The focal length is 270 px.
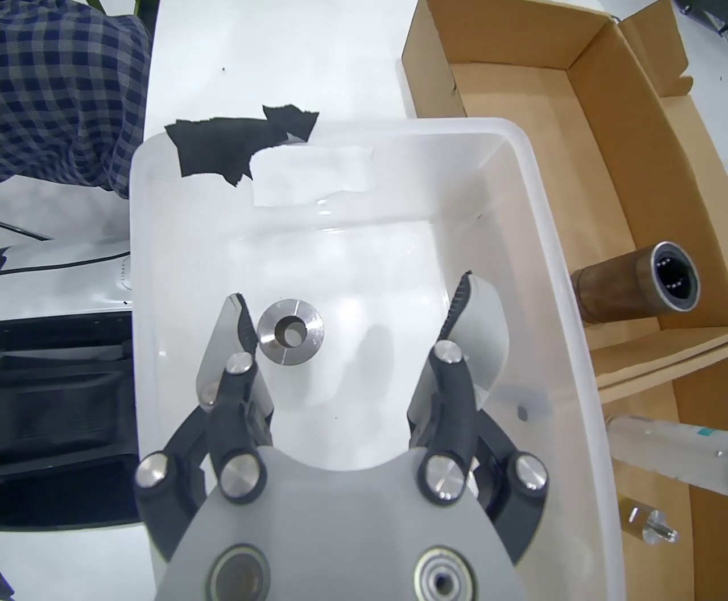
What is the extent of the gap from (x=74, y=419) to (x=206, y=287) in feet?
1.625

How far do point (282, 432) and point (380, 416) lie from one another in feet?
0.232

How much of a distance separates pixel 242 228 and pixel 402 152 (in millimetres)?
127

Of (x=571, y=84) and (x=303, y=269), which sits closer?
(x=303, y=269)

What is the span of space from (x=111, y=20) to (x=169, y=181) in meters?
0.288

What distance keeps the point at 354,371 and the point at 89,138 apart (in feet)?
1.254

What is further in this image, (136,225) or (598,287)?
(598,287)

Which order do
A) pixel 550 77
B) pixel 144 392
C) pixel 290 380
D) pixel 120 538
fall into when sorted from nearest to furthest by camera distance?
pixel 144 392 → pixel 290 380 → pixel 550 77 → pixel 120 538

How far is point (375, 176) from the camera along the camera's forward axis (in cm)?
16.7

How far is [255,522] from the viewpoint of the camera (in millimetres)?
50

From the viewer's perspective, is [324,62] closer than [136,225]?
No

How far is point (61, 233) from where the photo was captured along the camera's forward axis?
724 mm

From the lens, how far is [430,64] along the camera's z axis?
0.213 m

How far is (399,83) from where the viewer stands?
0.863 feet

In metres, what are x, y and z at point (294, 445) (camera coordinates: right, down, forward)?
(-0.043, 0.113, 0.187)

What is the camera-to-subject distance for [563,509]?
13.0 centimetres

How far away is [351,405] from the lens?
7.77 inches

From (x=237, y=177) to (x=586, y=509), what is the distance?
9.58 inches

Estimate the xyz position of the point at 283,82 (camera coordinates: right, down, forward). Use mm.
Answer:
(-68, -188, 247)

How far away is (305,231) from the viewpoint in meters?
0.218

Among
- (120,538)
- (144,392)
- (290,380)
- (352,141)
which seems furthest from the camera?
(120,538)

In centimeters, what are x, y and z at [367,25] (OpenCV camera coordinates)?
(1.2, -27.3, 27.5)

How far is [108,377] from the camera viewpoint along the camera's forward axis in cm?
45.8
